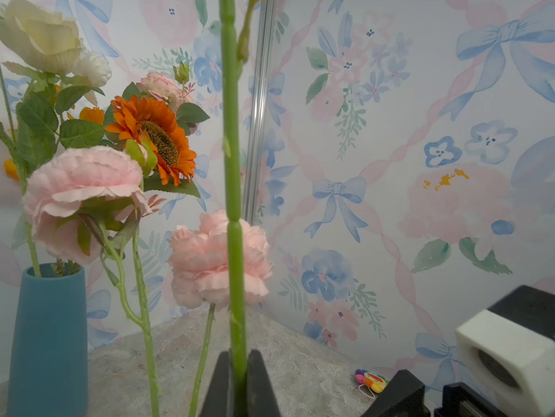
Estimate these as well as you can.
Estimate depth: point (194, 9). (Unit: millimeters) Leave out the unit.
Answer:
644
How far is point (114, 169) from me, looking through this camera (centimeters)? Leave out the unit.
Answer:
15.1
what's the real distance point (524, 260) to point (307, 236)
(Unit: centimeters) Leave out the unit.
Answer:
43.1
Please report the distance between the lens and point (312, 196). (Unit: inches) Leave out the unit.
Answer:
30.6
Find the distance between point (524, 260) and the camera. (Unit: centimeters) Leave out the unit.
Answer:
54.3
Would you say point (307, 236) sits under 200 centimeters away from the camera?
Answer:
yep
